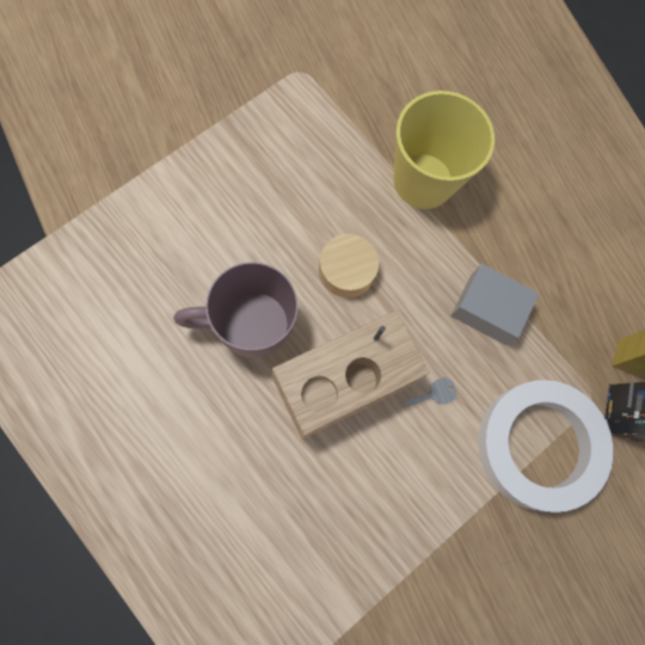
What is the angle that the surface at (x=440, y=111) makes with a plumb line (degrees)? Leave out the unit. 9
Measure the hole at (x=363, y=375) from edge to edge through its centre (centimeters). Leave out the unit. 3.1
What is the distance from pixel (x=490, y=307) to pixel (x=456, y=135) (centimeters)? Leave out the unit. 17.0
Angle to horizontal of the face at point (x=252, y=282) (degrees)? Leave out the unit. 82
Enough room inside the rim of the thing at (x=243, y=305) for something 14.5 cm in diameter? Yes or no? no
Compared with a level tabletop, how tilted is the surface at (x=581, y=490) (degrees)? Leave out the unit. 0
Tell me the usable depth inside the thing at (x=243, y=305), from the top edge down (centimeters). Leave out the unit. 6.7
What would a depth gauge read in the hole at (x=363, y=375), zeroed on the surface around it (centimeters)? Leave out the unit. 3.1
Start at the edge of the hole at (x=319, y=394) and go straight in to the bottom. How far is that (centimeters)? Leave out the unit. 1.2
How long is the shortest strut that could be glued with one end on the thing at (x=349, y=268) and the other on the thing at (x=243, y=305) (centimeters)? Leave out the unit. 4.1
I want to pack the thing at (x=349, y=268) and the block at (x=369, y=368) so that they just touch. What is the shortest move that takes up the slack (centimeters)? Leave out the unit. 3.7
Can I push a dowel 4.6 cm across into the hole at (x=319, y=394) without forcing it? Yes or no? no
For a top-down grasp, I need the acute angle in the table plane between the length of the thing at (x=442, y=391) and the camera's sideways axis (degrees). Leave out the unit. 19
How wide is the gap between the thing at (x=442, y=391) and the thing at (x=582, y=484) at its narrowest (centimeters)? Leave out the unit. 3.1
